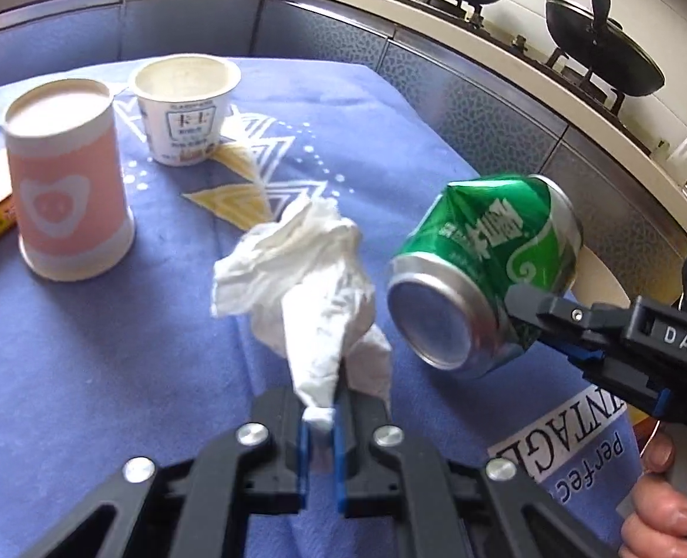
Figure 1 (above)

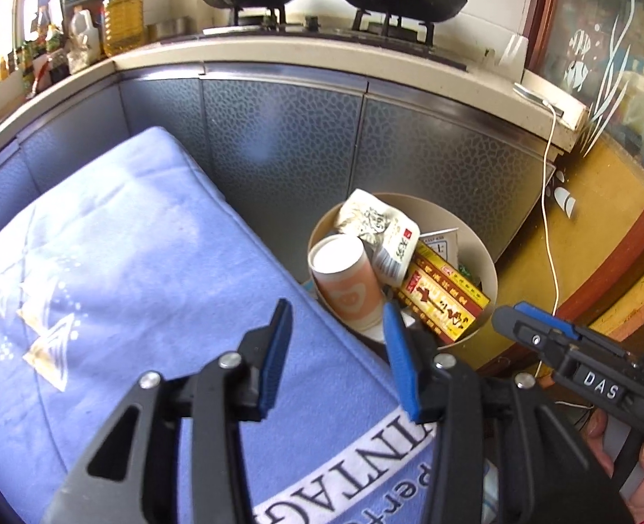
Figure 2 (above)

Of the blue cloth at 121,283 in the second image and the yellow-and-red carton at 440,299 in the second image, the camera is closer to the blue cloth.
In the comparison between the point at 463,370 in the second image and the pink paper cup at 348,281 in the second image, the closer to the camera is the point at 463,370 in the second image.
